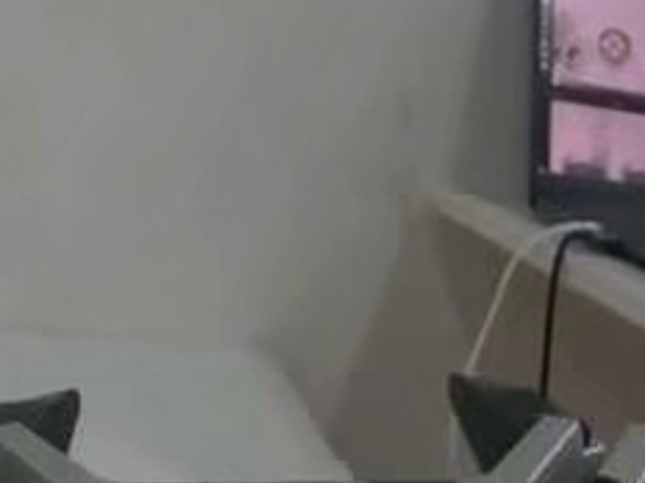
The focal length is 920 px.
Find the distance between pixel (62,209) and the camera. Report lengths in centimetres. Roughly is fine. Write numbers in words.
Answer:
Seventy centimetres.
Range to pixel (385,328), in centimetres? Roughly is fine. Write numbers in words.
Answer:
Eighty-two centimetres.
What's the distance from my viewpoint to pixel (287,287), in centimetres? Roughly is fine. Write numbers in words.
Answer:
Seventy-seven centimetres.
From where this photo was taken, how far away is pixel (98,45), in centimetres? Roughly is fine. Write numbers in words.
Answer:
Sixty-eight centimetres.
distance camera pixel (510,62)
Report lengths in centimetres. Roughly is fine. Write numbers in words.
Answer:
Seventy-nine centimetres.
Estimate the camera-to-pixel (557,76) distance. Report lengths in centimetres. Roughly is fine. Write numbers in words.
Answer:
Seventy-two centimetres.
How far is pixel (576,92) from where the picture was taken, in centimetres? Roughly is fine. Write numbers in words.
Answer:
Seventy-three centimetres.
